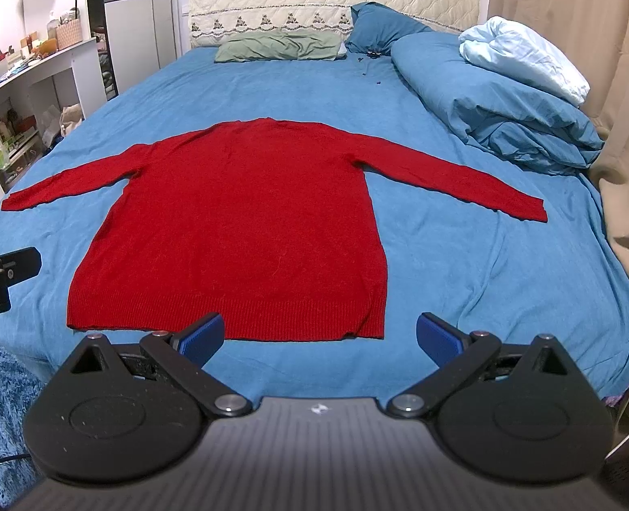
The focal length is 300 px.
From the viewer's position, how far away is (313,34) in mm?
1248

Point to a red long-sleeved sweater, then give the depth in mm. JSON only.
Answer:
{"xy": [241, 221], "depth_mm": 449}

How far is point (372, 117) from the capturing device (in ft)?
2.486

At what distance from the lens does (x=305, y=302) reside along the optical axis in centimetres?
34.9

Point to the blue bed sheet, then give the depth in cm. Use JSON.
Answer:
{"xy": [497, 278], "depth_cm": 39.2}

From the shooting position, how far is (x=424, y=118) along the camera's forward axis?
0.757 metres

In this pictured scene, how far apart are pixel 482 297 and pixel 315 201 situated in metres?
0.296

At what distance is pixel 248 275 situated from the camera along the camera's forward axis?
14.77 inches

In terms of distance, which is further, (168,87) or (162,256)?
(168,87)

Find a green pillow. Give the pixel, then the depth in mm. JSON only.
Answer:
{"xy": [274, 45], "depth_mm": 1187}

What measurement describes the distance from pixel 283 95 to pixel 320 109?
0.175m

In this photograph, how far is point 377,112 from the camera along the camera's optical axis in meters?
0.784

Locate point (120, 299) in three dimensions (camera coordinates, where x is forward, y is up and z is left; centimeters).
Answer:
(33.4, -5.8, 25.5)

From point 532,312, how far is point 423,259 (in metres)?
0.186

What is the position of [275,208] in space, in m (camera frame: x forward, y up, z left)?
(0.473, 0.075, 0.063)

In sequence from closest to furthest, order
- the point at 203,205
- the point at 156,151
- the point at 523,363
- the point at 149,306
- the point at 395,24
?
the point at 523,363 → the point at 149,306 → the point at 203,205 → the point at 156,151 → the point at 395,24

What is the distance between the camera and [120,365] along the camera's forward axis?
6.8 cm

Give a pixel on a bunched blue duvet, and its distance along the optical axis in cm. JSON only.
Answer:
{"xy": [497, 100], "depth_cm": 56.1}

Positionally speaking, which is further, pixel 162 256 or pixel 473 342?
pixel 162 256

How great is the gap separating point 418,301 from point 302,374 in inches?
6.77

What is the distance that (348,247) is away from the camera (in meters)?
0.411
